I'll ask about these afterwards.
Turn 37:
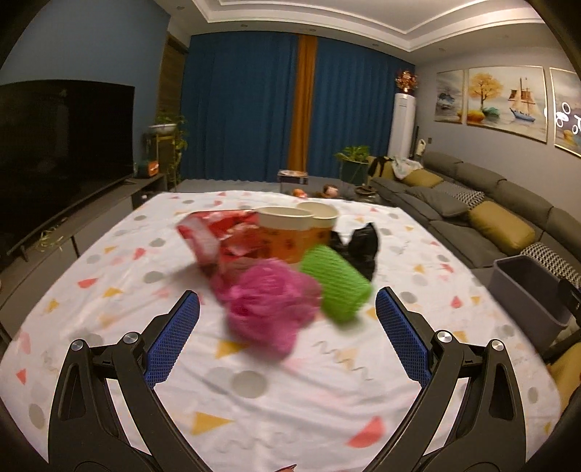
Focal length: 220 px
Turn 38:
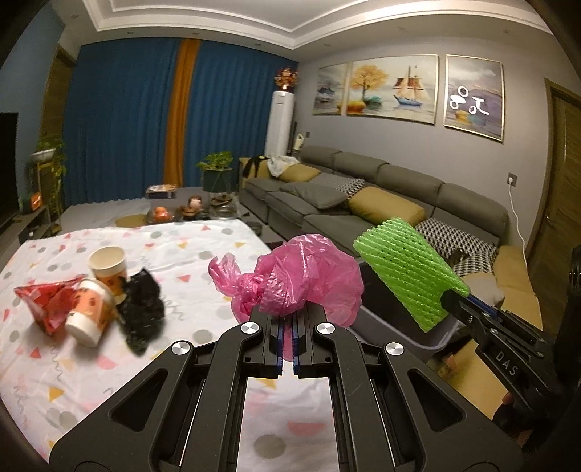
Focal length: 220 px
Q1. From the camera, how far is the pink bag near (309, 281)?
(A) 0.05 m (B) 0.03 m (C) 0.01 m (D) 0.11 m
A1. (D)

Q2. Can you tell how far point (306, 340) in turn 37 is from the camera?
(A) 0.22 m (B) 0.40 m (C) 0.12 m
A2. (A)

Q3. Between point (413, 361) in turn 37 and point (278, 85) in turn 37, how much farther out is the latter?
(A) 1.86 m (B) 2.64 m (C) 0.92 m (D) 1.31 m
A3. (B)

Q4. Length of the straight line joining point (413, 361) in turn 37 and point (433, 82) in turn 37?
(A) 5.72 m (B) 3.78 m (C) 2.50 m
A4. (B)

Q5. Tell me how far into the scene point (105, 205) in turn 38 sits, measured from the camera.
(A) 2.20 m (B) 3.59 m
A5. (A)

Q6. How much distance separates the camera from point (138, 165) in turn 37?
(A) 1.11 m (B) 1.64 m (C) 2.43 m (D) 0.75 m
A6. (B)

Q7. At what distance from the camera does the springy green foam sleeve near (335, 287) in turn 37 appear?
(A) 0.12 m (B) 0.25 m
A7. (B)

